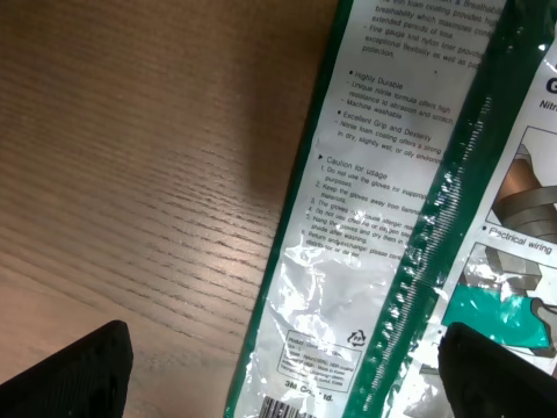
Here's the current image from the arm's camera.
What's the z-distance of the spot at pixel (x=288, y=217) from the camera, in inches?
6.2 in.
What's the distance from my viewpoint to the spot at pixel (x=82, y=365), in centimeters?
7.8 cm.
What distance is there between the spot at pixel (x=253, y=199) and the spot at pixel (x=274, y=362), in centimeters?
7.6 cm.
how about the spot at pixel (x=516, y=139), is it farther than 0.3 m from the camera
No.
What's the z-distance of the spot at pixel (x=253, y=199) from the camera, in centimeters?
16.7 cm.
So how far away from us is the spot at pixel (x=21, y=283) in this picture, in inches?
7.5 in.
